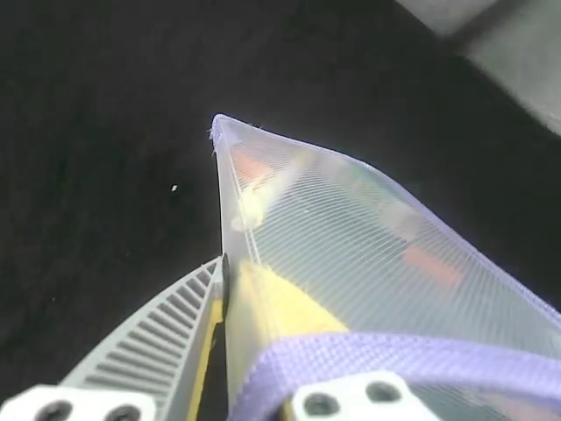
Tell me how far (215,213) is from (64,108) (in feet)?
0.43

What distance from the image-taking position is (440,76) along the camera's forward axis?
0.34m

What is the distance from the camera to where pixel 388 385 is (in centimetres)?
7.8

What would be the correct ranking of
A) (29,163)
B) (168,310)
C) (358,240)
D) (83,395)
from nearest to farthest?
(83,395) → (168,310) → (358,240) → (29,163)

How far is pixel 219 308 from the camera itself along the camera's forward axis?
117 millimetres

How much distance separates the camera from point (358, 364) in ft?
0.28

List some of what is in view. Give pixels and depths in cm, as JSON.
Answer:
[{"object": "pouch", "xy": [368, 254], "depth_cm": 19.5}]

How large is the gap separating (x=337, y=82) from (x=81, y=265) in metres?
0.23

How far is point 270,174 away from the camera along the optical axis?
22.0cm

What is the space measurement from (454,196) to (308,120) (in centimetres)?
13.5

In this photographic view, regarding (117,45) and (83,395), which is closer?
(83,395)

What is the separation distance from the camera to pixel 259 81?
0.31 meters

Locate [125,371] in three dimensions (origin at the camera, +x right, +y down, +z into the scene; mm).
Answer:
(-32, 36, 87)

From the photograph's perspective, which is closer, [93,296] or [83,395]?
[83,395]

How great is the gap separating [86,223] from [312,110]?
188 millimetres

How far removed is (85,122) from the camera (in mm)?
287

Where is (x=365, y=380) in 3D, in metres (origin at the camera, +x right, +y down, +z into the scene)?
(0.018, 0.034, 0.078)

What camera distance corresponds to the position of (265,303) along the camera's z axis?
4.27 inches
